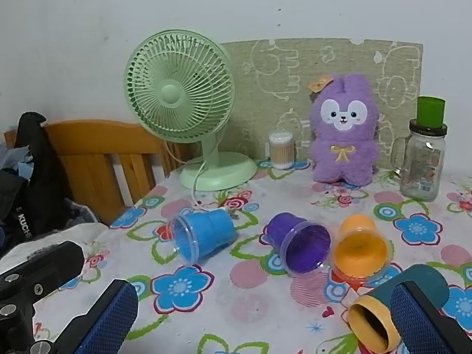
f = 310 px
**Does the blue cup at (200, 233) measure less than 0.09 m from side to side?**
yes

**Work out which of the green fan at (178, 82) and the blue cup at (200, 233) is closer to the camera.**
The blue cup is closest.

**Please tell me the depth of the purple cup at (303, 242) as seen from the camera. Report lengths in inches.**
Roughly 16.3 in from the viewpoint.

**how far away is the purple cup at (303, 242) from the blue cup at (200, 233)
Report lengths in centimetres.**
approx 14.0 cm

